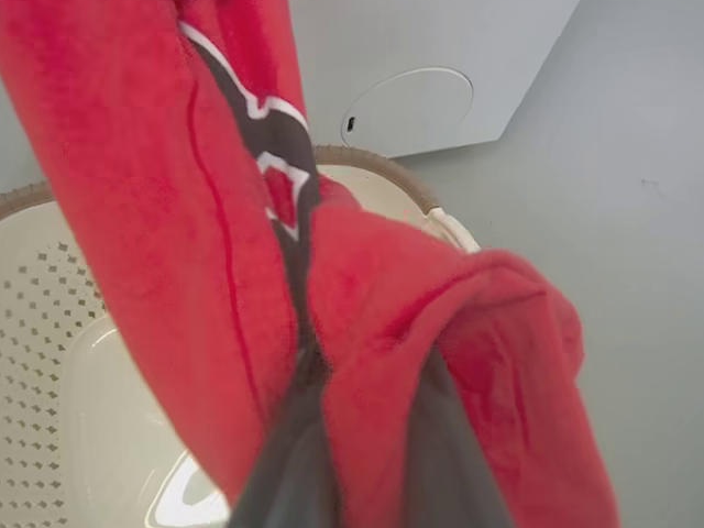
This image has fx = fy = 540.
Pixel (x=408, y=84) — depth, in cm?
41.5 cm.

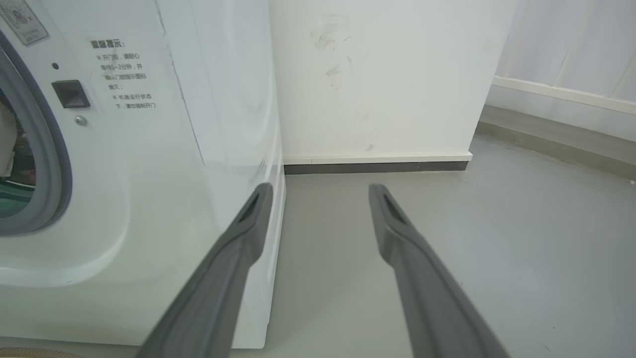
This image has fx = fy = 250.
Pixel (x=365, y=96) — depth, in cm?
78.5 cm.

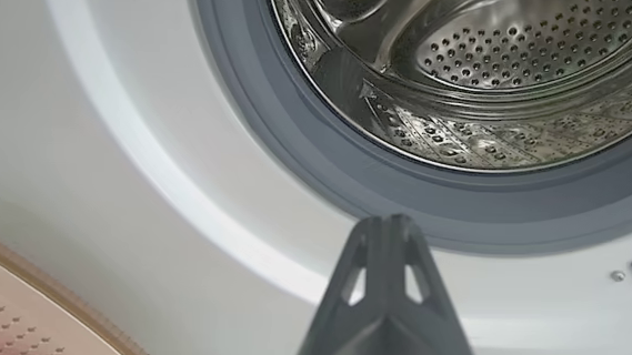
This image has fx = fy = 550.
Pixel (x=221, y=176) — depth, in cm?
40.5 cm.

